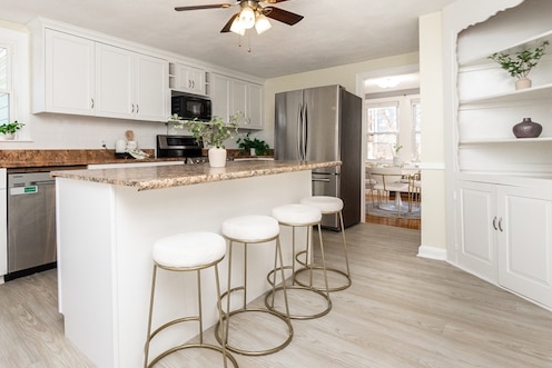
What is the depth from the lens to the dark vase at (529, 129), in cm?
251.2
